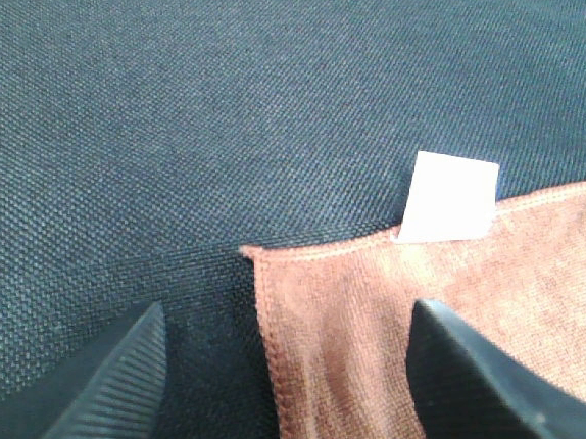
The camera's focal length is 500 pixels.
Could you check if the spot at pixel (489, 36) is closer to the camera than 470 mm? Yes.
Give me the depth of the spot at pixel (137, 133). That's 159 mm.
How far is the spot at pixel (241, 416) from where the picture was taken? 134 mm or so.
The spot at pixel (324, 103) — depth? Roughly 175 mm.
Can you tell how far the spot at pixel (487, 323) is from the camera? Maybe 151 mm.
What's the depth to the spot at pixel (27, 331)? 128 mm from the camera.
